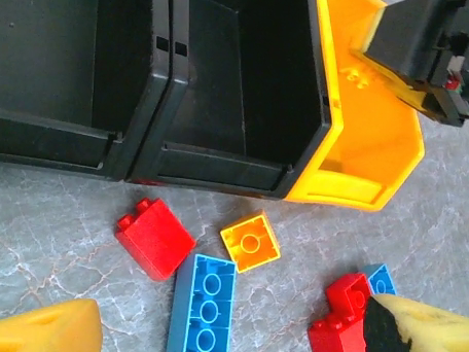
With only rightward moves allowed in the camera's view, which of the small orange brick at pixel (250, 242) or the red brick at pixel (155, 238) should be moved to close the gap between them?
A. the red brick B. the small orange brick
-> A
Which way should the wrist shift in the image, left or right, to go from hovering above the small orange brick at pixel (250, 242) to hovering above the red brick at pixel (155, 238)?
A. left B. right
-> A
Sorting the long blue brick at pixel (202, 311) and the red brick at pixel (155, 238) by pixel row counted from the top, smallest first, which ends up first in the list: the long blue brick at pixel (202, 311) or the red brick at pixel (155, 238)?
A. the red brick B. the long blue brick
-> A
